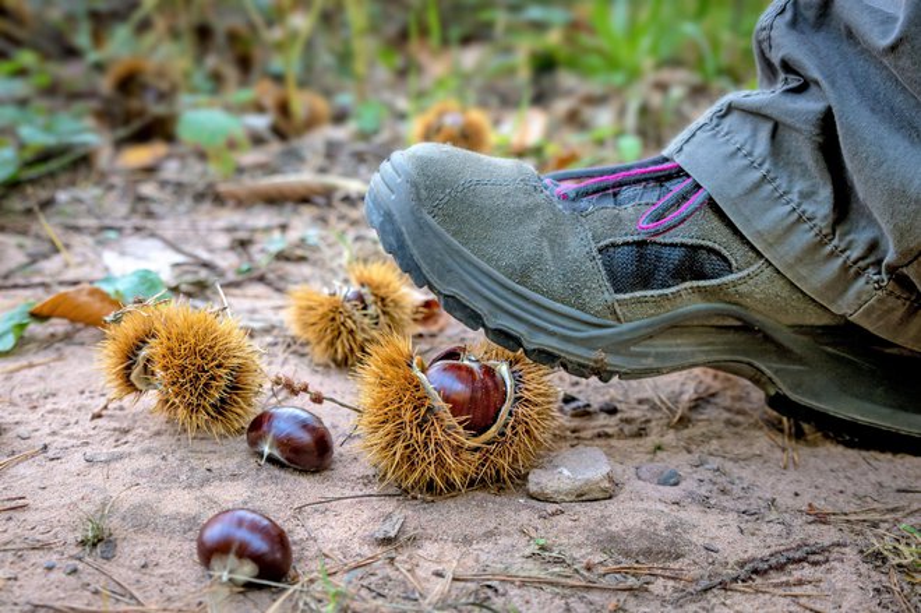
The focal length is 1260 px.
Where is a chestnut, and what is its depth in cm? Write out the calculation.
Pixel: (244, 548)
Opposite edges: (198, 535), (290, 559)
Size in pixels = √((290 − 198)² + (559 − 535)²) = 95 px
Physical size ≈ 2.9 cm
Depth = focal length × physical size / size in pixels = 1260 × 2.9 / 95 = 38.5 cm
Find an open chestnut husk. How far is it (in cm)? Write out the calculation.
Pixel: (452, 415)
Opposite edges: (362, 412), (556, 421)
Size in pixels = √((556 − 362)² + (421 − 412)²) = 194 px
Physical size ≈ 6.8 cm
Depth = focal length × physical size / size in pixels = 1260 × 6.8 / 194 = 44.2 cm
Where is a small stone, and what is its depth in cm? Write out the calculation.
Pixel: (572, 476)
Opposite edges: (528, 485), (610, 471)
Size in pixels = √((610 − 528)² + (485 − 471)²) = 83 px
Physical size ≈ 3.0 cm
Depth = focal length × physical size / size in pixels = 1260 × 3.0 / 83 = 45.5 cm
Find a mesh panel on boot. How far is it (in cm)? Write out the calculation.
Pixel: (660, 266)
Opposite edges: (604, 267), (730, 264)
Size in pixels = √((730 − 604)² + (267 − 264)²) = 126 px
Physical size ≈ 4.8 cm
Depth = focal length × physical size / size in pixels = 1260 × 4.8 / 126 = 48.0 cm
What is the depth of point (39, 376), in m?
0.514
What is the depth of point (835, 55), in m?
0.460
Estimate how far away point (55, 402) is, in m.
0.494
